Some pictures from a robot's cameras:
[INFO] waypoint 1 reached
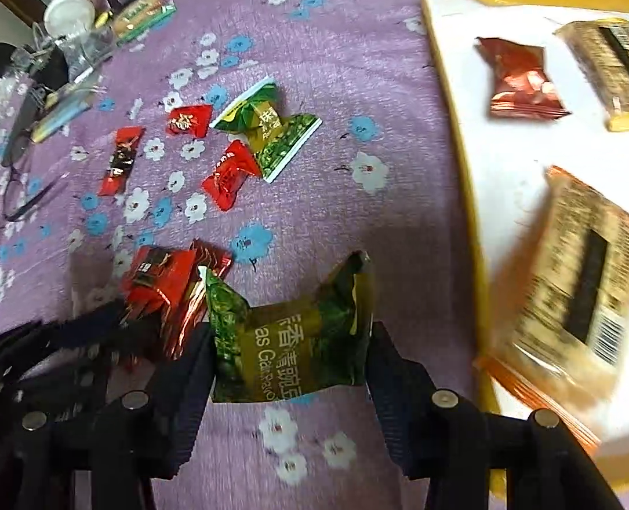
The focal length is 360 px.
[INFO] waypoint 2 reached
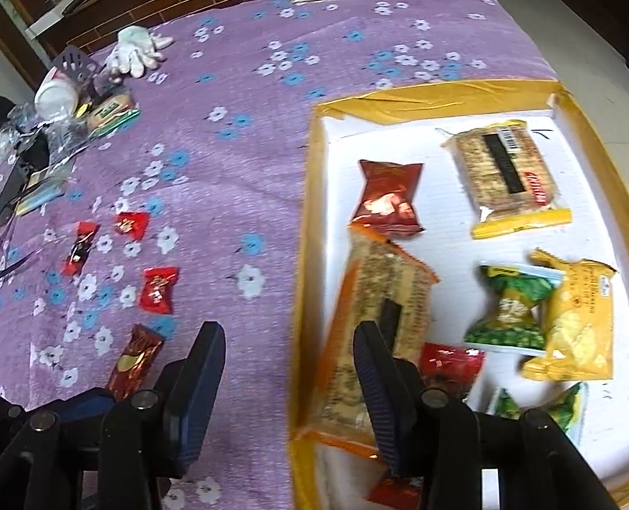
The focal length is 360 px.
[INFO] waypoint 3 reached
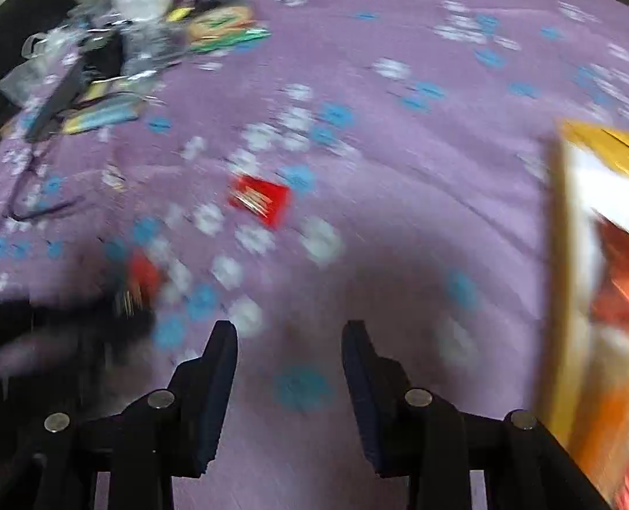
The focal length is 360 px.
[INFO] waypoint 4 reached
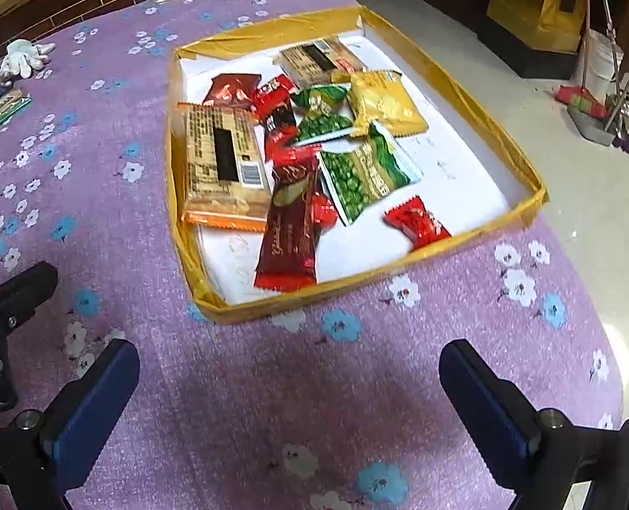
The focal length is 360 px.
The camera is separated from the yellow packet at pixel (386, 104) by twenty-seven centimetres.
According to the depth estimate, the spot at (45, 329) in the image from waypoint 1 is eighteen centimetres from the camera.
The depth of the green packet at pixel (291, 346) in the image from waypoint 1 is ten centimetres.
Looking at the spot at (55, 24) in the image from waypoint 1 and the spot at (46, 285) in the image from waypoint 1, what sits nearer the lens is the spot at (46, 285) in the image from waypoint 1.
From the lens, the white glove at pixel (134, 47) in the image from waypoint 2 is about forty-eight centimetres away.
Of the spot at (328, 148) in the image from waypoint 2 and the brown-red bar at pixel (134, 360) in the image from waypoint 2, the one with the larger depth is the spot at (328, 148) in the image from waypoint 2.
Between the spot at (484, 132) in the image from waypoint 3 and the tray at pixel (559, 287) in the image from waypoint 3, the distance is thirteen centimetres.
